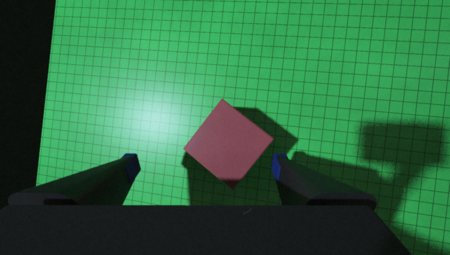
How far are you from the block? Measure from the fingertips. 21 millimetres
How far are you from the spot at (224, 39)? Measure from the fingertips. 107 millimetres
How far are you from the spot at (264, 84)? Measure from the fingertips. 82 millimetres
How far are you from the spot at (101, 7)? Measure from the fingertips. 180 millimetres
